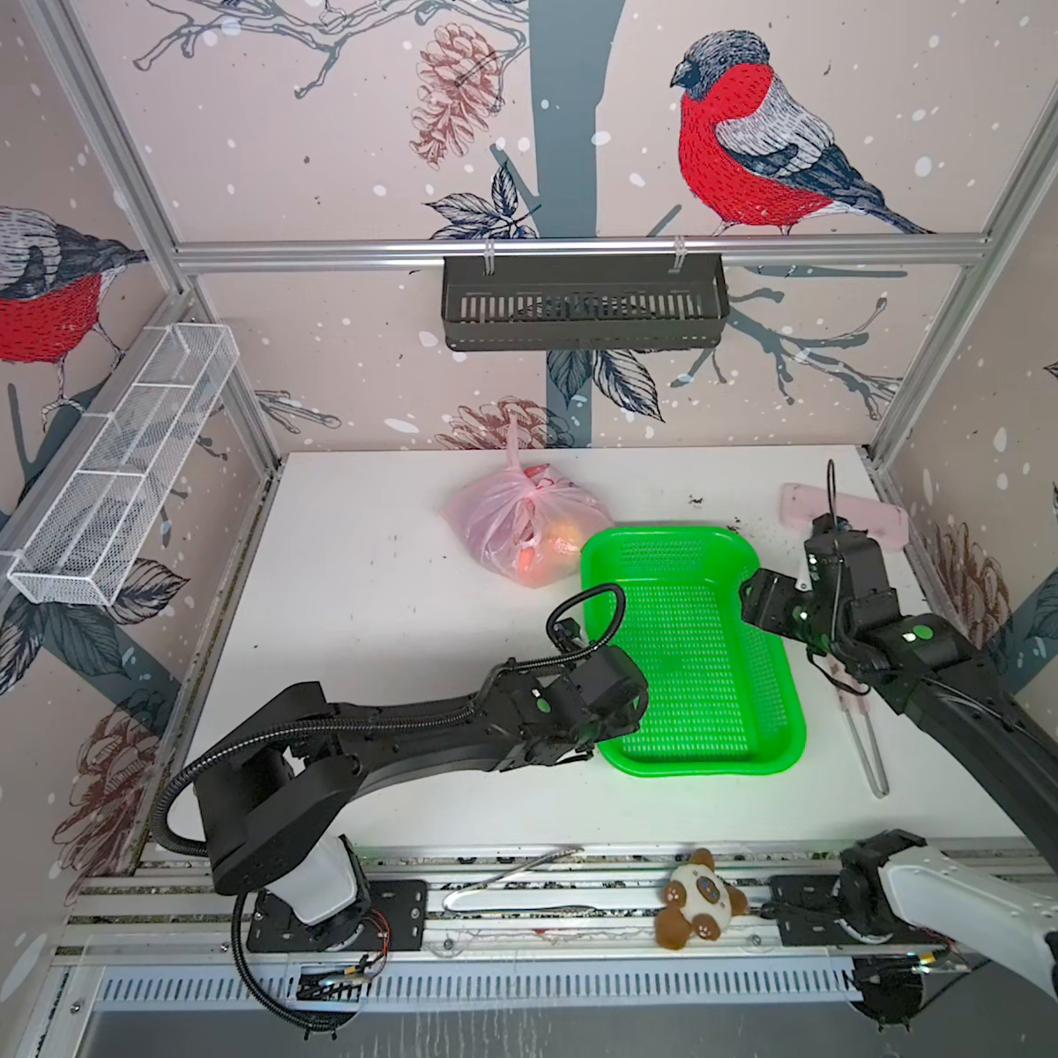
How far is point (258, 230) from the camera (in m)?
0.97
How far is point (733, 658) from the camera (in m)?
0.96
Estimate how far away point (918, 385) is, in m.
1.15
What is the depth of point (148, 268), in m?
0.94
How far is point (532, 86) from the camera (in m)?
0.84
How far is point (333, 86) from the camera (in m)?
0.83
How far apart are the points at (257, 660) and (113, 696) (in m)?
0.19
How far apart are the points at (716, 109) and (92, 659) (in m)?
1.08
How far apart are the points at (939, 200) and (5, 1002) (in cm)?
150.1
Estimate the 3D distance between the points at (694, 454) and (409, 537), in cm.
56.4
